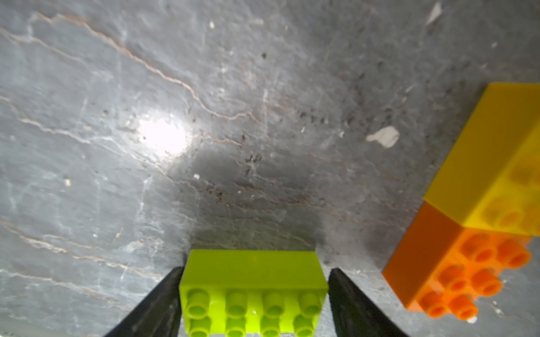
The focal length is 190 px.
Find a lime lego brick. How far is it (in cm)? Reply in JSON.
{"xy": [246, 291], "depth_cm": 8.0}
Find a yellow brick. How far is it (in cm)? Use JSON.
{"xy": [484, 188], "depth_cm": 6.8}
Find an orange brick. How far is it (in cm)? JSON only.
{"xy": [449, 260], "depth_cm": 8.1}
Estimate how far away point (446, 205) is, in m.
0.08
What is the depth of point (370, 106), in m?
0.07
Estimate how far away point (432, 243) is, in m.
0.09
